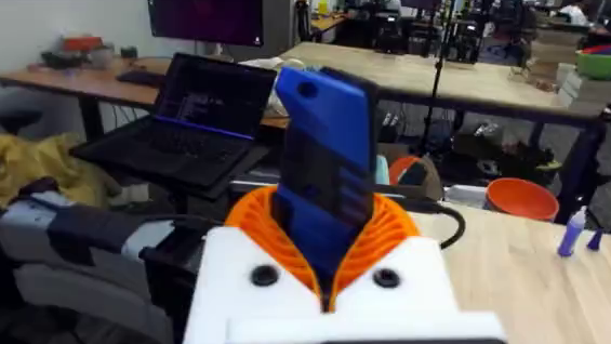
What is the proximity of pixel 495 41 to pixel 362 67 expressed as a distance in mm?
3003

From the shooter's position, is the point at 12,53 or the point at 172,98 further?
the point at 12,53

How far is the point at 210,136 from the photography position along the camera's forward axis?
98.3cm

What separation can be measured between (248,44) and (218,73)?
710 mm

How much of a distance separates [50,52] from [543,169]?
2559 millimetres

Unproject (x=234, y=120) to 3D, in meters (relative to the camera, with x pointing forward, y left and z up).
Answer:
(0.993, 0.178, 0.129)

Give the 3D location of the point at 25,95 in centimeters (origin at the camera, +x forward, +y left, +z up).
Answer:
(181.2, 126.3, 34.5)

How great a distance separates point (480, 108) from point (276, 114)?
3.548ft

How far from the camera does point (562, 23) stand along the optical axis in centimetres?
194.3

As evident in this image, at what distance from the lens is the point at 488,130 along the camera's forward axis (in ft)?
7.88

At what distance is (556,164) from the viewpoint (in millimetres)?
2171

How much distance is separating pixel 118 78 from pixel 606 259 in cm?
176.4

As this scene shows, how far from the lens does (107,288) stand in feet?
1.28

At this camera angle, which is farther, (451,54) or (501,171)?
(451,54)

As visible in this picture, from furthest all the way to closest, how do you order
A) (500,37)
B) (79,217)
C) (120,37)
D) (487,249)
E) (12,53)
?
(500,37) → (120,37) → (12,53) → (487,249) → (79,217)

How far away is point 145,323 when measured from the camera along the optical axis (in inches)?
15.43

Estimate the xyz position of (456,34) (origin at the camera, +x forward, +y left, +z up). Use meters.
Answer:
(2.575, -1.002, 0.914)

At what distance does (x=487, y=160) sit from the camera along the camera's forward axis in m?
2.35

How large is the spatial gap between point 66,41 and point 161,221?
1.86 metres

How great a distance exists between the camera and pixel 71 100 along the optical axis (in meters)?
2.03

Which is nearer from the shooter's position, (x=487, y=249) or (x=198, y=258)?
(x=198, y=258)

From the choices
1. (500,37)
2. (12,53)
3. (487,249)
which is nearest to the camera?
(487,249)

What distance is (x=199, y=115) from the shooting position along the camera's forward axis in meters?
1.01
